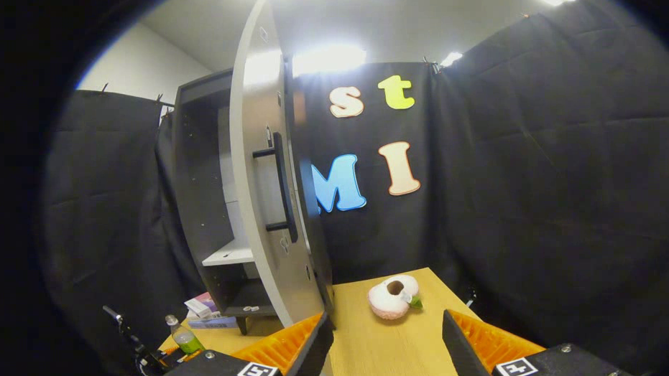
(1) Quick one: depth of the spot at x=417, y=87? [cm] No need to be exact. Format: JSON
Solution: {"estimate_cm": 116}
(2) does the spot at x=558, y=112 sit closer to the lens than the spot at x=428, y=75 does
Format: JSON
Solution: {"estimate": true}
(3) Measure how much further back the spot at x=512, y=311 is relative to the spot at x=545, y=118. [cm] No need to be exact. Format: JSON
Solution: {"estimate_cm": 10}
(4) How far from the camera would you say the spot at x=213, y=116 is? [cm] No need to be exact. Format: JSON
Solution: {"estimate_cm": 68}
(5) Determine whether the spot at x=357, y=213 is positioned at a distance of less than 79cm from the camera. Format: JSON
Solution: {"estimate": false}
